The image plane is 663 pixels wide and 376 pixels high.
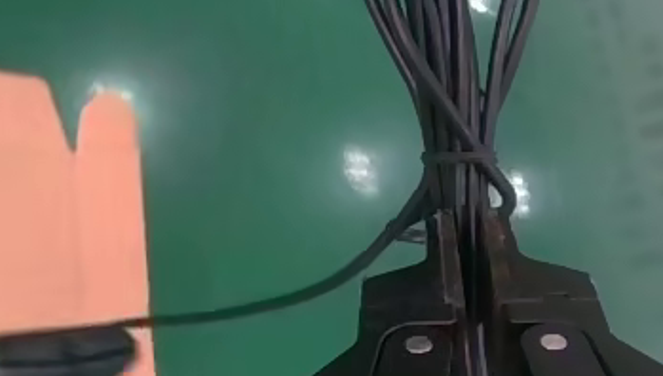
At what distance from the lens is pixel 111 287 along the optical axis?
0.590m

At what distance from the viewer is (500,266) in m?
0.135

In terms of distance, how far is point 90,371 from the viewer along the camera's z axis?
56.1 centimetres

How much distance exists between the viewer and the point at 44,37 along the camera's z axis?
66.2 centimetres

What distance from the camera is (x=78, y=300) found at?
1.866 feet

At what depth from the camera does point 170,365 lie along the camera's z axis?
63.2 cm

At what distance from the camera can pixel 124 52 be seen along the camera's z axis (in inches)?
28.24

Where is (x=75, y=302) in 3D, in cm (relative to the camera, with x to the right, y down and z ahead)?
(-16.8, 7.7, 56.7)

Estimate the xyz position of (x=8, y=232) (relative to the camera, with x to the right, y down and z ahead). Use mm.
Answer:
(-202, 29, 546)

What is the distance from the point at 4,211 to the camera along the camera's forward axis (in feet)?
1.797

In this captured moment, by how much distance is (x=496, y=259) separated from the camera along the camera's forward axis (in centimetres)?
13.7

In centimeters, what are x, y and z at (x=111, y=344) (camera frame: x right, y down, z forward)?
(-14.8, 10.7, 57.8)
